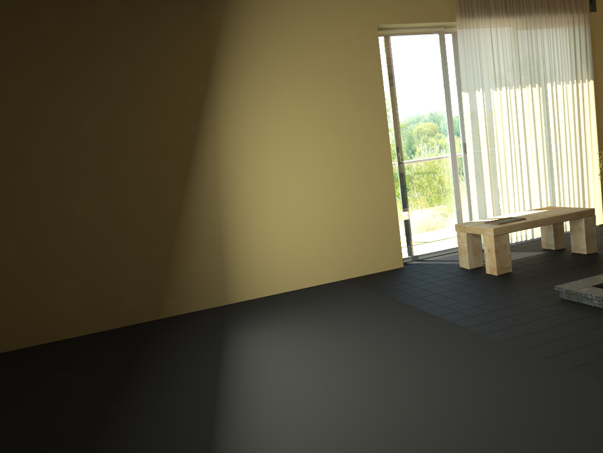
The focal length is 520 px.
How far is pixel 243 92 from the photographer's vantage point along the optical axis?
449cm

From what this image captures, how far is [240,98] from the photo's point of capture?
448cm

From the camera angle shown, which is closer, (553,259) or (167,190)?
(167,190)

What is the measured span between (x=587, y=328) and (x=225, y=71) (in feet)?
10.8

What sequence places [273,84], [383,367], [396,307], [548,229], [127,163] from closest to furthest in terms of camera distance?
[383,367]
[396,307]
[127,163]
[273,84]
[548,229]

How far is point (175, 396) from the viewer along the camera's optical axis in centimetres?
276

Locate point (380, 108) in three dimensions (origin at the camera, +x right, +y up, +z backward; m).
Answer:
(0.75, 1.04, -4.94)

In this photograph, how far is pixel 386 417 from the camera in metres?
2.26

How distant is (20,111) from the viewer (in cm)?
393

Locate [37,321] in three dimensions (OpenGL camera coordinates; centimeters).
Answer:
(-205, -80, -405)

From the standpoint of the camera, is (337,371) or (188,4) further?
(188,4)

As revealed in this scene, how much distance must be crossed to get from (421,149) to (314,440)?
147 inches

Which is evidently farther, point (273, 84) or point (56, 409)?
point (273, 84)

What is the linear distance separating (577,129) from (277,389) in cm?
473

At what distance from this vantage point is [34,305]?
13.2 feet

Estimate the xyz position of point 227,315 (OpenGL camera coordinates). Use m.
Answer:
(-0.59, -0.78, -4.19)

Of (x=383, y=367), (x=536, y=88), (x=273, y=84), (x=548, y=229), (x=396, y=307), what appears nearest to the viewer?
(x=383, y=367)

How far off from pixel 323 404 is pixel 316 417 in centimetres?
12

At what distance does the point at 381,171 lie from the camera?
4978mm

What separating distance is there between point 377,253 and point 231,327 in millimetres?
1764

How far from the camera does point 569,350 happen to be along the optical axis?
8.85 ft

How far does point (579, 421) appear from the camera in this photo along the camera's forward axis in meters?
2.03

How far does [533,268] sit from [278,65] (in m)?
2.80
